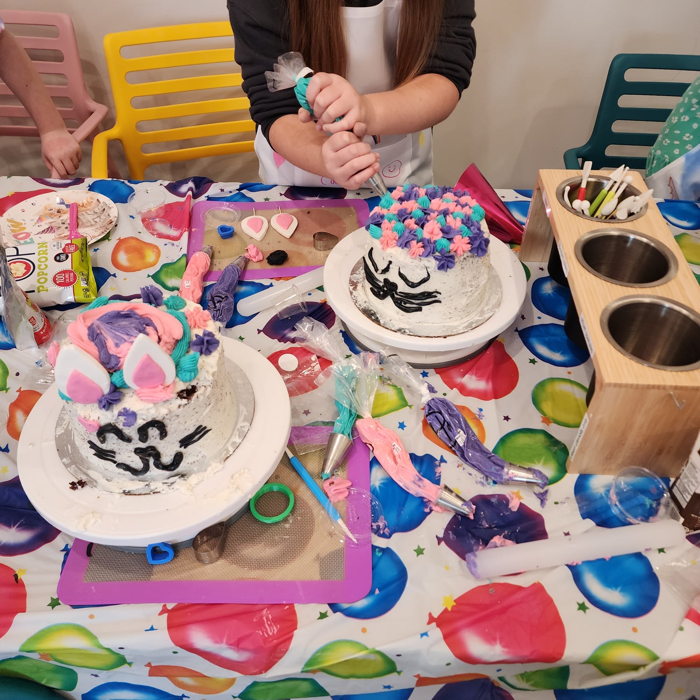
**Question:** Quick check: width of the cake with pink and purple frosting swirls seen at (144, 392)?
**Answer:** approx. 16.5 centimeters

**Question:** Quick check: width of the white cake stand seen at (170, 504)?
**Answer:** approx. 25.5 centimeters

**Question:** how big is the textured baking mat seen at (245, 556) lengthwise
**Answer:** approx. 31.6 centimeters

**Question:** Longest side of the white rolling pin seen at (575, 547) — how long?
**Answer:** approx. 21.7 centimeters

